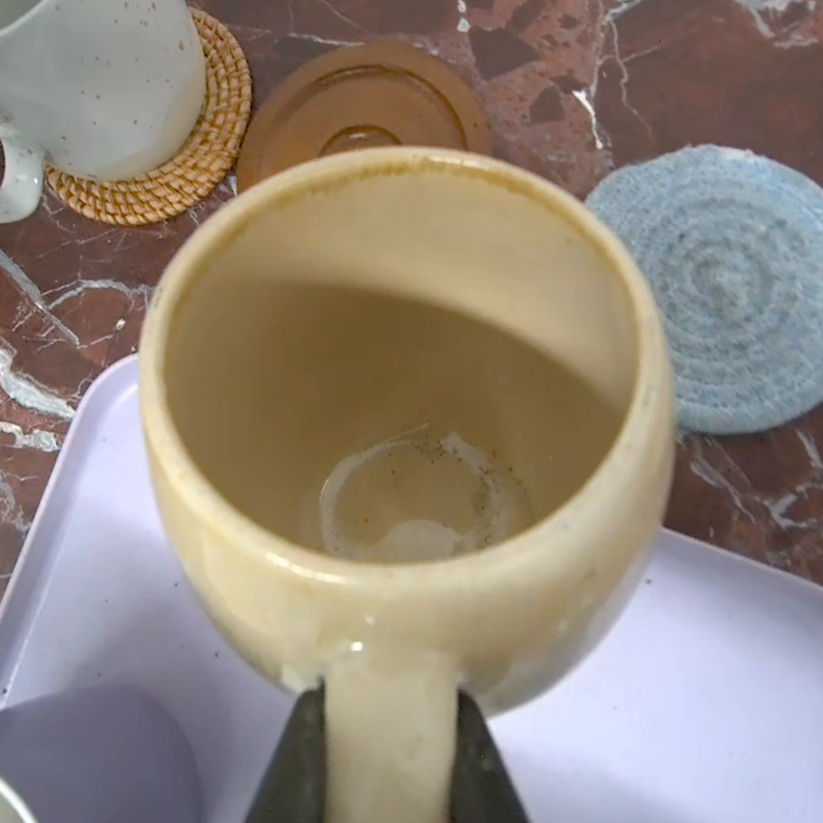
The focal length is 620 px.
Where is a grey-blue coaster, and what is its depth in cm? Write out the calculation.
Location: (748, 249)
Endpoints: (693, 147), (803, 412)
Apparent size = sqrt((803 - 693)^2 + (412 - 147)^2) = 287 px
True size: about 10.3 cm
Depth = focal length * true size / apparent size = 620 * 10.3 / 287 = 22.3 cm
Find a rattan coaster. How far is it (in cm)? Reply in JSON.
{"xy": [137, 200], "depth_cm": 27.9}
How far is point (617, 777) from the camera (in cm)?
20.9
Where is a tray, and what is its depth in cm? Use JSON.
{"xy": [705, 764], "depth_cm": 20.6}
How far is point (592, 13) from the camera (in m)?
0.267
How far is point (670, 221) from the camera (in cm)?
23.9
